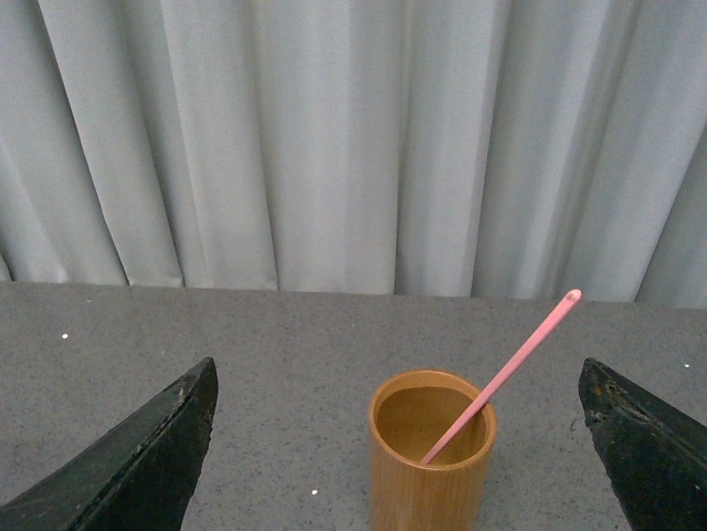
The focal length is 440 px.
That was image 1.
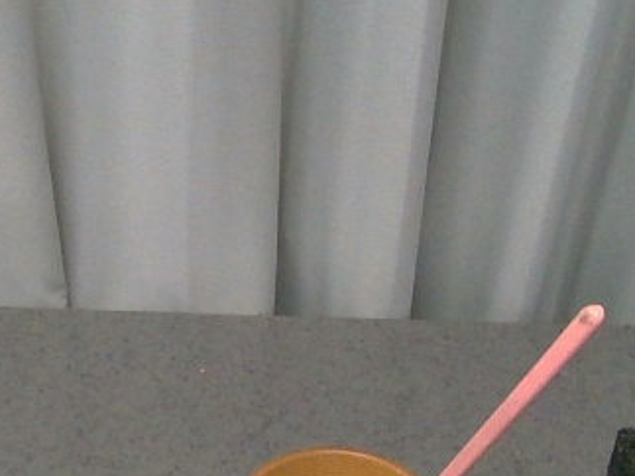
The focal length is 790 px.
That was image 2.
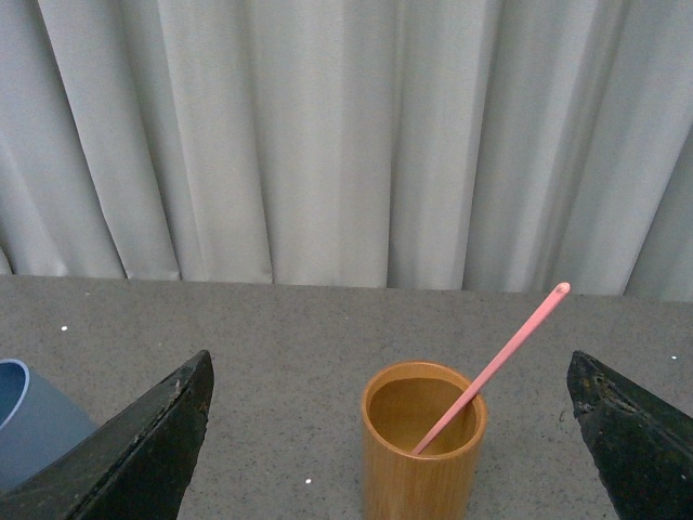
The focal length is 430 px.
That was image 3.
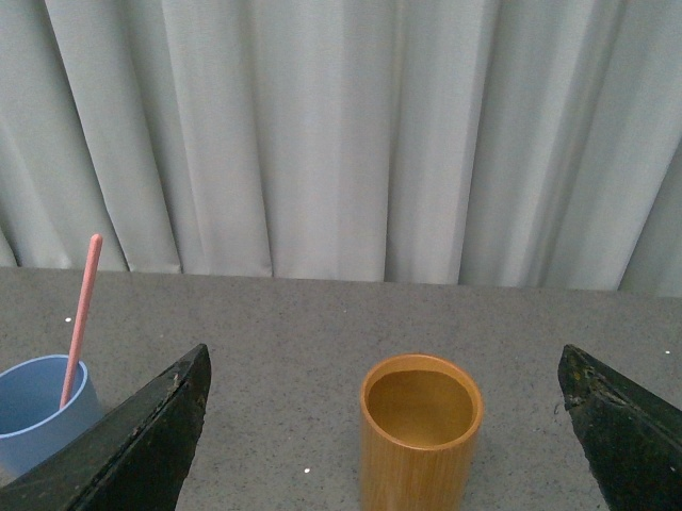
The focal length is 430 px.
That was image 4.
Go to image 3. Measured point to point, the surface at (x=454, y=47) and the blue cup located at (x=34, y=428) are 527 millimeters apart.
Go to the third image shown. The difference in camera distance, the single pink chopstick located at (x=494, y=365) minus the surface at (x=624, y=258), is -335 millimeters.
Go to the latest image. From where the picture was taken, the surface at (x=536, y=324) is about 552 millimeters away.
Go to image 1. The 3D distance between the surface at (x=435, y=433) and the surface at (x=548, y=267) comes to 396 millimeters.
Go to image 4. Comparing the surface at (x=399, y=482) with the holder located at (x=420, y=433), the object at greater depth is the holder located at (x=420, y=433).
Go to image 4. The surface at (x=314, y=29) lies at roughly 468 millimeters from the camera.
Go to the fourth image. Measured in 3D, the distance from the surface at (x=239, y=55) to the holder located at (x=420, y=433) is 443 millimeters.
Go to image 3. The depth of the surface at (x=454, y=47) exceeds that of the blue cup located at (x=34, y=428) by 190 millimeters.
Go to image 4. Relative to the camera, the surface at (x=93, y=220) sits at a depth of 612 millimeters.
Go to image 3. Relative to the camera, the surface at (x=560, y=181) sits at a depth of 576 millimeters.
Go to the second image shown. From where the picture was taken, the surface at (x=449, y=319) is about 699 millimeters away.
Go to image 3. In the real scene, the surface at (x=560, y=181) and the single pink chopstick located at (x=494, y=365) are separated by 396 millimeters, point to point.
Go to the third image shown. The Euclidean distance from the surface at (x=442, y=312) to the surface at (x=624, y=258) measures 279 millimeters.
